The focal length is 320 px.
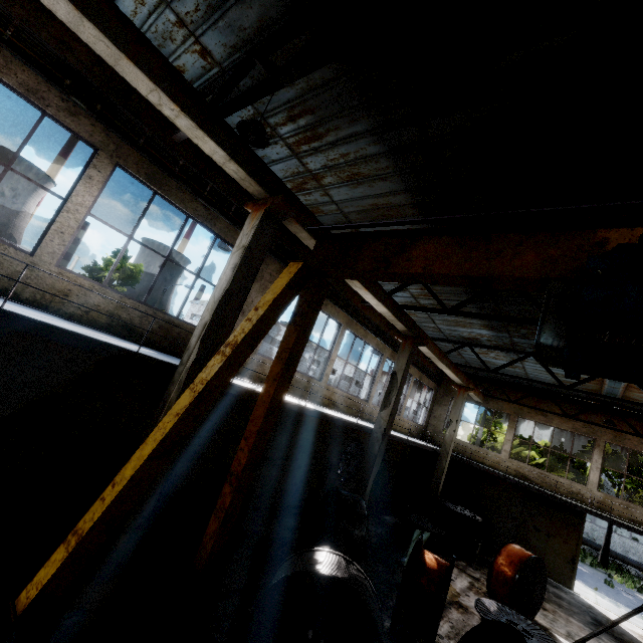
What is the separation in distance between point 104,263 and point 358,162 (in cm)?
2065

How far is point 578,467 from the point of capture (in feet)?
93.7

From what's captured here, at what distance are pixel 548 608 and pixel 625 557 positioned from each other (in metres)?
26.2

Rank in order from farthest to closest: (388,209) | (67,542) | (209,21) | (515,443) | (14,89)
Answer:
(515,443) → (388,209) → (14,89) → (209,21) → (67,542)

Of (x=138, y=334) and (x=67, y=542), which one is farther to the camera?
(x=138, y=334)

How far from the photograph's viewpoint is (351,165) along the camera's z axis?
743 centimetres

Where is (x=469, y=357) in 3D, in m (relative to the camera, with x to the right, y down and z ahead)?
(8.65, 2.08, 18.77)

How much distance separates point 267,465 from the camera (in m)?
11.7

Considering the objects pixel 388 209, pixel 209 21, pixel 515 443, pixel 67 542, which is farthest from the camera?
pixel 515 443

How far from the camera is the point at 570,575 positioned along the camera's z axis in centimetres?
1627

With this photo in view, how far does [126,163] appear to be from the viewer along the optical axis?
7203 mm

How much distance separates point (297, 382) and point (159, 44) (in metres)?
10.0

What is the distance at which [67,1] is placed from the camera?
394 cm

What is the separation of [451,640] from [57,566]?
922cm

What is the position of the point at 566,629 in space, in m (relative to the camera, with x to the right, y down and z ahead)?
(8.63, 10.87, 11.34)

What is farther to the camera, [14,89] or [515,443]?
[515,443]

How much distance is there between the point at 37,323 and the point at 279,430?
8.75 m

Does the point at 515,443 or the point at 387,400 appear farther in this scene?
the point at 515,443

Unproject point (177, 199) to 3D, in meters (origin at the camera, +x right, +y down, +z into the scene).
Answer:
(-3.64, -3.08, 8.12)

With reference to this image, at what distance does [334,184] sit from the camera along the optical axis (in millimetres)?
8281

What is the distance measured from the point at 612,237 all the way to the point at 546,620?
15.1m

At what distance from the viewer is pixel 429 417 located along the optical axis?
22766 millimetres

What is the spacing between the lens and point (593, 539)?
31609 mm
